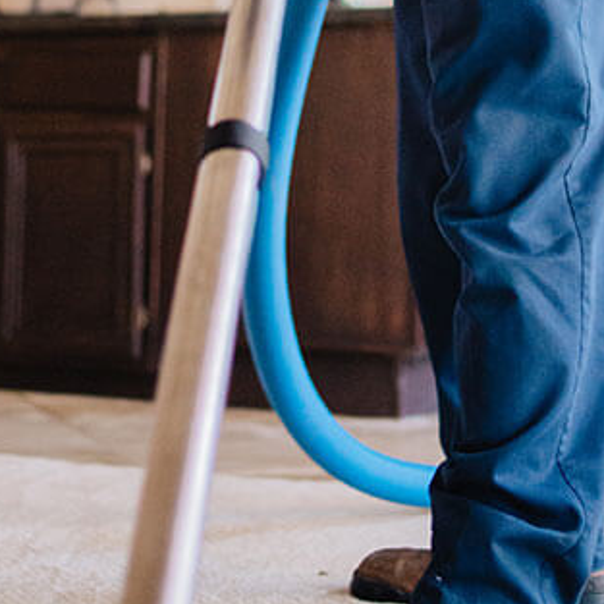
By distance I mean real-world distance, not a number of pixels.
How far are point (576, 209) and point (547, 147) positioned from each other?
6 cm

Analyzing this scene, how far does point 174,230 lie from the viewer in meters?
3.07

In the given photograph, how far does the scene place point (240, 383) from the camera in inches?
120

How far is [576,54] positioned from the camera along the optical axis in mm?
1020

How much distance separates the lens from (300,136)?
2897mm

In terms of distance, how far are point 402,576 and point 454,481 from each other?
1.11 feet

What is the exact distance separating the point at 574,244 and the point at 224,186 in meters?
0.46

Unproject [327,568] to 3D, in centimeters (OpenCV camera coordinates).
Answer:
(3, 31, 149)

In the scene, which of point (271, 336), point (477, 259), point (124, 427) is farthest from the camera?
point (124, 427)

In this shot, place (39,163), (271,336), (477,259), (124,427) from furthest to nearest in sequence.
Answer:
(39,163) > (124,427) > (271,336) > (477,259)

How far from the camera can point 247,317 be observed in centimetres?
142

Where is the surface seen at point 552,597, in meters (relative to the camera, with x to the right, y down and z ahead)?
(0.20, 0.24, 1.03)

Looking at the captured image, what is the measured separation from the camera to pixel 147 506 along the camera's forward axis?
59 centimetres

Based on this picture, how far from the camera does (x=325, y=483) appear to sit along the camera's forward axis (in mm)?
2050

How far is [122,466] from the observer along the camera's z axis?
218 cm

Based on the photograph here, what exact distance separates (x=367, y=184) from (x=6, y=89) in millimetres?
1052

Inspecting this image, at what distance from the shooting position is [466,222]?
1.02 meters

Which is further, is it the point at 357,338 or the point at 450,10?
the point at 357,338

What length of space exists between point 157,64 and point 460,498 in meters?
2.27

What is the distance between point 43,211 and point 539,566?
2.37 m

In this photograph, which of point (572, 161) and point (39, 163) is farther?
point (39, 163)

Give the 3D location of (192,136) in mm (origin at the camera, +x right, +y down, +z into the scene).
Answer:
(-275, -414, 3042)
